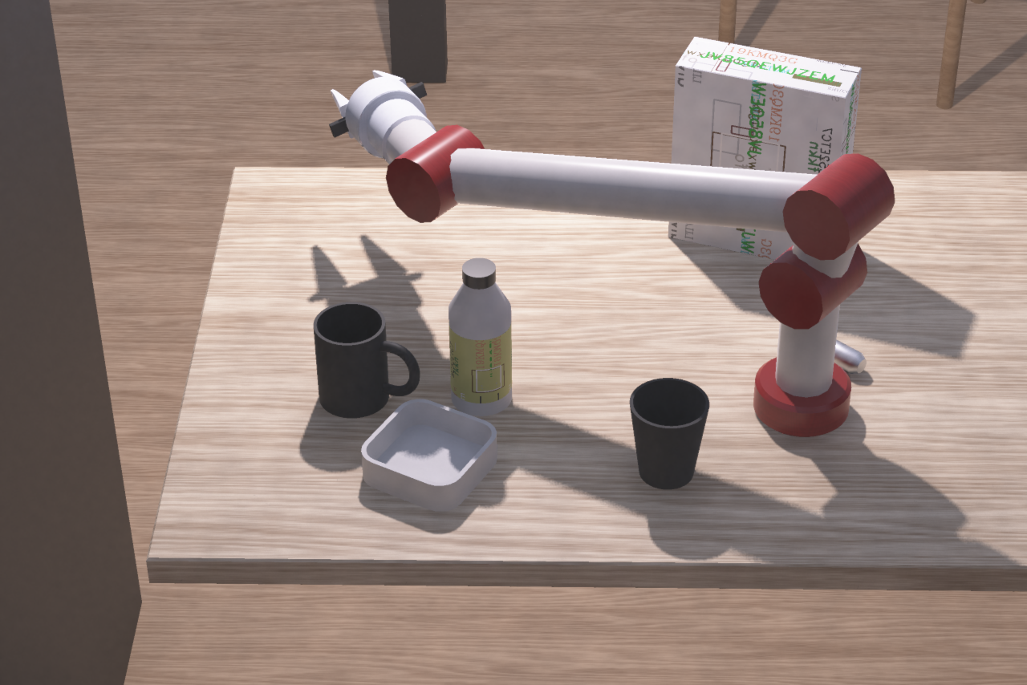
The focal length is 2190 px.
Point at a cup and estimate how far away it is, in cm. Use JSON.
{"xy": [667, 430], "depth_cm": 187.1}
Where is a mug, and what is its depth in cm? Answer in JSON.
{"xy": [357, 360], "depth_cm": 196.7}
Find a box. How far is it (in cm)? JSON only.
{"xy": [758, 123], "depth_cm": 211.2}
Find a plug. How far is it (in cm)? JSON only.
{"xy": [849, 358], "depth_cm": 204.1}
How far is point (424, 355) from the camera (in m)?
2.080
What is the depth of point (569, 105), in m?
3.696
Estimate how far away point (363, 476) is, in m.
1.941
